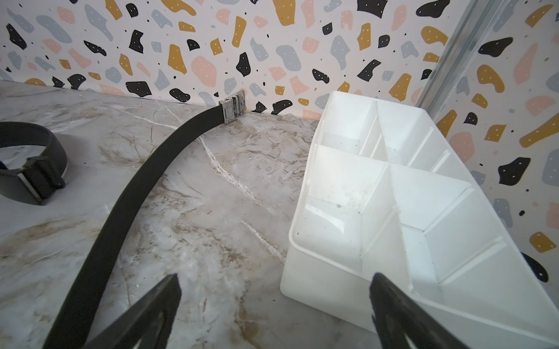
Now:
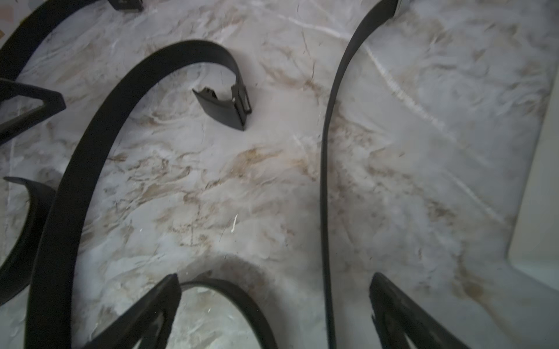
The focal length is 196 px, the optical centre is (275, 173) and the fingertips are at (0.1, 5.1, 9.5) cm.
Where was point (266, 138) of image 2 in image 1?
[70, 210]
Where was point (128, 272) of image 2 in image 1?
out of view
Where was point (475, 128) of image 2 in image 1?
[268, 188]
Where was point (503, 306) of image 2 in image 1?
[273, 339]
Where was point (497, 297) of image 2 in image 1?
[269, 332]
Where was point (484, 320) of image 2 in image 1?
out of view
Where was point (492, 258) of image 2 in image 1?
[269, 292]
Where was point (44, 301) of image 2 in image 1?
out of view
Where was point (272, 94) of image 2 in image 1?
[98, 171]
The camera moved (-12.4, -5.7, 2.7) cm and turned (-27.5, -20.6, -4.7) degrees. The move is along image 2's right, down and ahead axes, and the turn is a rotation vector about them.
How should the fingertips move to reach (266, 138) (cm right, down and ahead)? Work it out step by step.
In image 1: (70, 210)
Lens distortion: small
Corrected for the turn = (70, 210) rotated by (27.5, 20.6, 4.7) degrees = (178, 104)
Disparity in x = 178 − 266 = -88 px
Pixels from centre = 178 − 275 = -97 px
Depth = (focal length × move right − pixels from centre × move ahead) / disparity = (196 × (-12.4) − (-97) × 2.7) / (-88) = (-2430.4 − (-261.9)) / (-88) = -2168.5 / (-88) = 24.6 cm
Right of the camera ≈ -1.1 cm
Down from the camera ≈ -4.2 cm
Offset = (right, down, depth) − fingertips = (-1.1, -4.2, 24.6) − (0.1, 5.1, 9.5) = (-1.2, -9.3, 15.1) cm
Is that point where the fingertips would close? no
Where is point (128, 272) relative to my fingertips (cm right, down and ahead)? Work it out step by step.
In image 1: out of view, so can't triangulate
Depth ≈ 20.9 cm
Right of the camera ≈ -15.7 cm
Down from the camera ≈ 9.9 cm
Offset = (right, down, depth) − fingertips = (-15.7, 9.9, 20.9) − (0.1, 5.1, 9.5) = (-15.8, 4.8, 11.4) cm
Is that point where the fingertips would close? no
